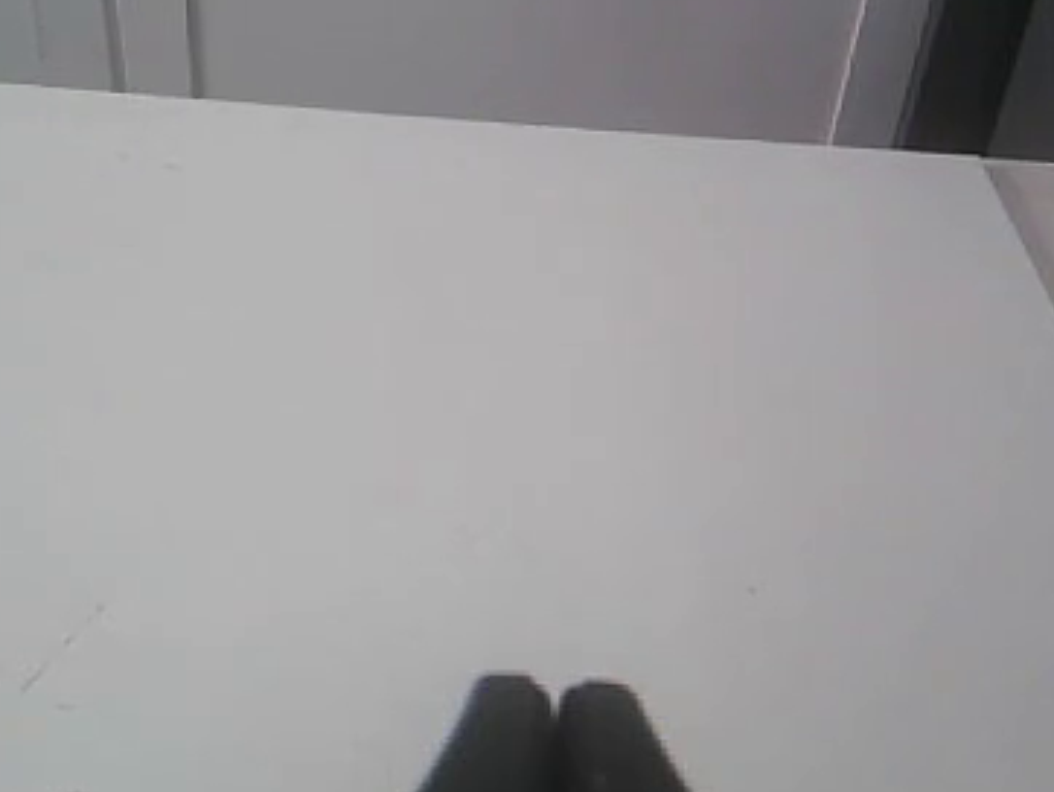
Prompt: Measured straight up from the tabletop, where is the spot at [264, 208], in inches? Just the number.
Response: 0

